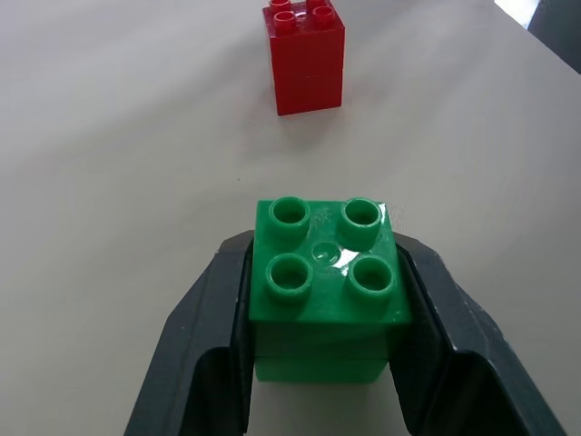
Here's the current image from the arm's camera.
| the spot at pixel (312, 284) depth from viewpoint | 70 mm. |
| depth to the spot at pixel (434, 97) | 166 mm. |
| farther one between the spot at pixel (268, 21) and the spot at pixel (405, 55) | The spot at pixel (405, 55). |
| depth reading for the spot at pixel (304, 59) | 150 mm. |
